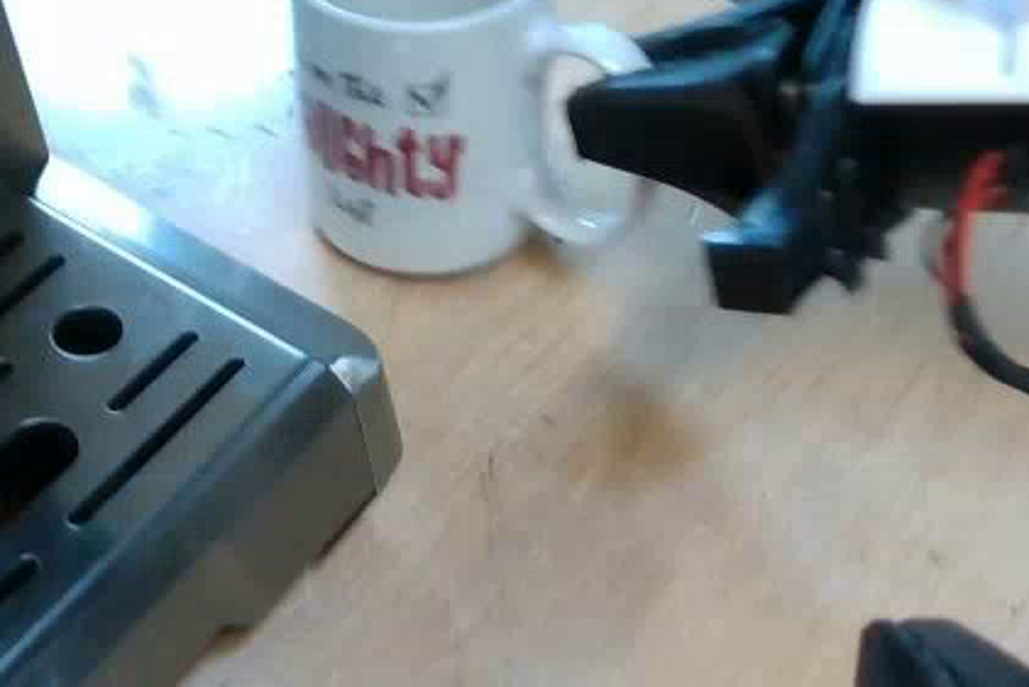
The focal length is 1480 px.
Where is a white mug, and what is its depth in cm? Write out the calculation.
Location: (421, 67)
Endpoints: (298, 87), (645, 64)
Size in the image = √((645 - 298)² + (87 - 64)²) = 348 px
Real size ≈ 10.3 cm
Depth = focal length × real size / size in the image = 1480 × 10.3 / 348 = 43.8 cm
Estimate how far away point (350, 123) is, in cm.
44.4
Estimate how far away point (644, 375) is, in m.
0.473
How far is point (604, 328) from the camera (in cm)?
48.5
